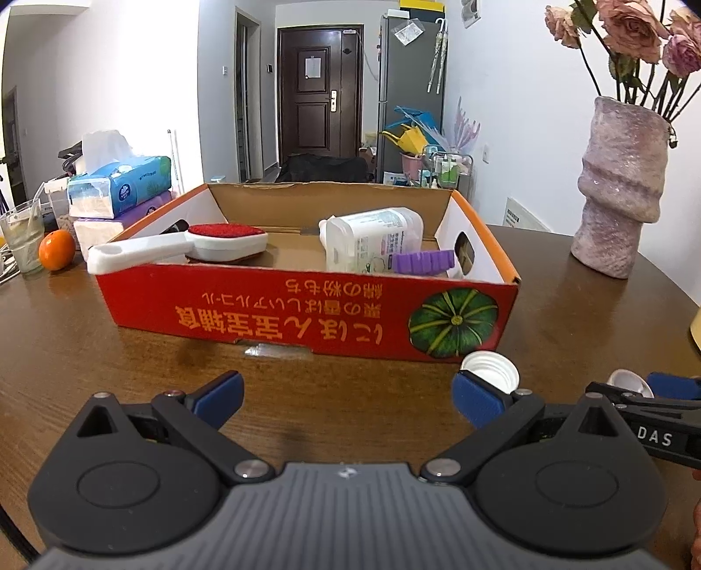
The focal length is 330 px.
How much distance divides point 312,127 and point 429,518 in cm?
473.7

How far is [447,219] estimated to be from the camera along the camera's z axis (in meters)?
0.376

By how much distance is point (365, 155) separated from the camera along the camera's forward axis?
4.030 metres

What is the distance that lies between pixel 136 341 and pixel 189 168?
265.1 centimetres

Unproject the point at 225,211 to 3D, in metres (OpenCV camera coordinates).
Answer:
(-0.169, -0.111, 0.417)

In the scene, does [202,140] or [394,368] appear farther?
[202,140]

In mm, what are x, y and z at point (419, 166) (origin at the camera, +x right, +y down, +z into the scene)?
(517, -924, 2243)

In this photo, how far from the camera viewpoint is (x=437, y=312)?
7.91 inches

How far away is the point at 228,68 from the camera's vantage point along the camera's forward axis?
2469 mm

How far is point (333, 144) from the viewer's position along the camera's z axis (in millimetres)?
4259

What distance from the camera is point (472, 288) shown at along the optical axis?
0.189m

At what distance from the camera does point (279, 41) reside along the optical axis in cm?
345.6

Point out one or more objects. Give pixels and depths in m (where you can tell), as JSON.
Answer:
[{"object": "blue tissue pack", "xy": [118, 186], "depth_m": 0.311}, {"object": "drinking glass", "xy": [22, 237]}]

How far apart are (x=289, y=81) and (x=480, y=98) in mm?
3261

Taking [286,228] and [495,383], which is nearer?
[495,383]

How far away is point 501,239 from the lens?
1.432ft

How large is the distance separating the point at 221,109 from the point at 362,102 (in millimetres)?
2124

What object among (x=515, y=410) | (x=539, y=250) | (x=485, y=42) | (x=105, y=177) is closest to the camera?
(x=515, y=410)
